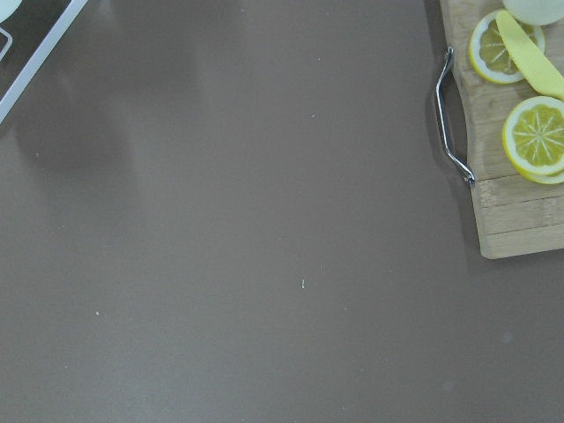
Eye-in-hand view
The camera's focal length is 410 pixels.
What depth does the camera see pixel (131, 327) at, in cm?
37.1 centimeters.
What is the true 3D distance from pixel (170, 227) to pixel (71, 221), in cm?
9.1 centimeters.
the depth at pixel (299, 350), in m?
0.362 meters.
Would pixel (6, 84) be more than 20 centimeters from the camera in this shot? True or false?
True.
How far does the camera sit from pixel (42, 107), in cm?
36.9 centimeters.
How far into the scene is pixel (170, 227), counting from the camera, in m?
0.365 meters.
